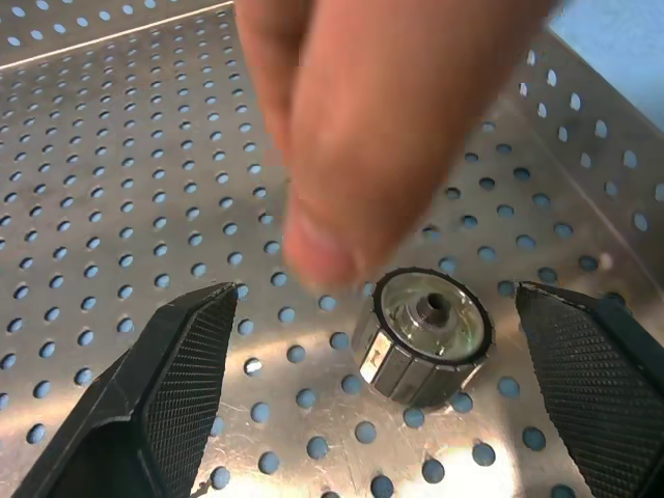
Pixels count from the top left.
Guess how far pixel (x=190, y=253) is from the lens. Estimated at 17.6 cm.
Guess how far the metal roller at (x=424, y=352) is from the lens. Estimated at 11.4 cm.
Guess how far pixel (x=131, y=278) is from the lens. Estimated at 17.3 cm.
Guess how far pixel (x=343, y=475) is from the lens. Estimated at 12.2 cm.
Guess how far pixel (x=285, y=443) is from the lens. Estimated at 12.9 cm.
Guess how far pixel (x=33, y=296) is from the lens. Estimated at 17.6 cm.
